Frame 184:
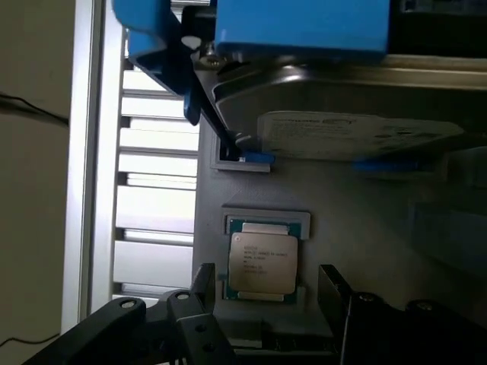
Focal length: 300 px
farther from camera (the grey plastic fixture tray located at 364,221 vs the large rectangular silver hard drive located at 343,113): the grey plastic fixture tray
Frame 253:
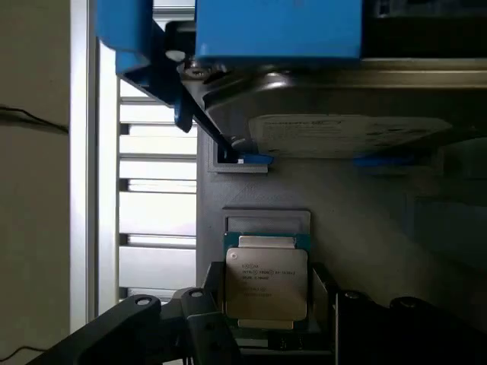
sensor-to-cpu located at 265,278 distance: 138 millimeters
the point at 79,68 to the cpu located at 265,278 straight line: 188 millimeters
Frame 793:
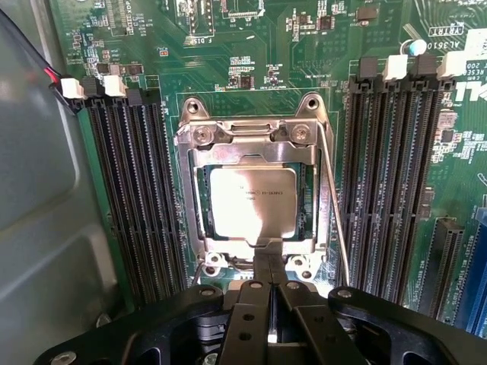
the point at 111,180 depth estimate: 163 millimeters
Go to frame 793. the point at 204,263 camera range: 174 millimeters
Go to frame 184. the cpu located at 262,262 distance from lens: 182 millimeters
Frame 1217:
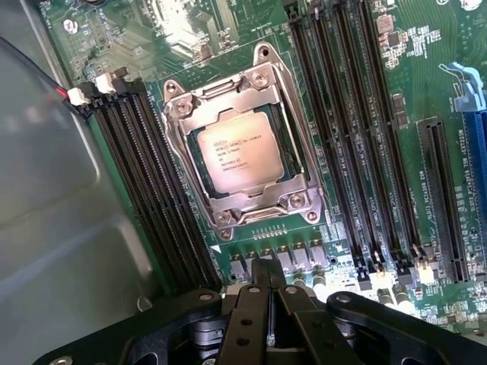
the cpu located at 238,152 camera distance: 168 millimeters
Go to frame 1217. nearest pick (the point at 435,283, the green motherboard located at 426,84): the green motherboard located at 426,84
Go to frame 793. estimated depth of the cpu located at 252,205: 152 millimeters
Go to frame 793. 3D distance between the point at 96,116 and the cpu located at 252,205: 90 millimeters
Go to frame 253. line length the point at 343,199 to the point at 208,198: 88 millimeters
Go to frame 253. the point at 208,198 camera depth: 199 millimeters
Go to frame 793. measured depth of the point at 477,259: 152 millimeters
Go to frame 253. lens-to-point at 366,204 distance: 194 millimeters
